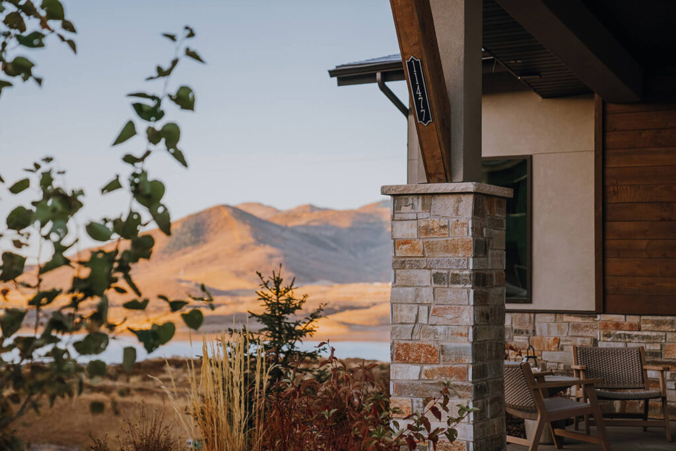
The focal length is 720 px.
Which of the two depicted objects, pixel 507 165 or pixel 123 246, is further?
pixel 507 165

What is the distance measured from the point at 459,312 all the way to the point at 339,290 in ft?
68.0

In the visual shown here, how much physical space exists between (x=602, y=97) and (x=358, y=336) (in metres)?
15.7

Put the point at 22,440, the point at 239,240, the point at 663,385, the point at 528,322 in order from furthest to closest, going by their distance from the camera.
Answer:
1. the point at 239,240
2. the point at 528,322
3. the point at 663,385
4. the point at 22,440

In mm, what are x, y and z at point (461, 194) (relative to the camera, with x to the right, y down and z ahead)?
(648, -162, 3770)

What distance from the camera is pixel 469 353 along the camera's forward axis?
3.66m

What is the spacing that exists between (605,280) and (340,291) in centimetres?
1781

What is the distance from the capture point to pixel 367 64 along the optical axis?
723 cm

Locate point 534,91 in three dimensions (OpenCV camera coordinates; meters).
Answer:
(2.02, -1.38, 7.36)

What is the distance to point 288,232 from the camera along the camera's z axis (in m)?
27.1

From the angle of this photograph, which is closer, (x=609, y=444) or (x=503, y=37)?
(x=609, y=444)

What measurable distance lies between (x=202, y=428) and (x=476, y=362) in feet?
4.75

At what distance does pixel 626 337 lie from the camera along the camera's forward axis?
666cm

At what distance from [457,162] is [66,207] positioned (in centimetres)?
313

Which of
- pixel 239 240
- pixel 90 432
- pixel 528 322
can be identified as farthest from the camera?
pixel 239 240

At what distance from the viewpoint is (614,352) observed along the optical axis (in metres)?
6.17

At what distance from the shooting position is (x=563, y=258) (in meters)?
7.38

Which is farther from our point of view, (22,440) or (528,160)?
(528,160)

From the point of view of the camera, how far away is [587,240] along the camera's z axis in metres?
7.29

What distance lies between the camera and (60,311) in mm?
855

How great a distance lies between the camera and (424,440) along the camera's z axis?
3.30 meters

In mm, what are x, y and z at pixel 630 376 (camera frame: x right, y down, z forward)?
(2511, 1293, 6137)

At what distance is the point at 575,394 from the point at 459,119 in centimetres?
322
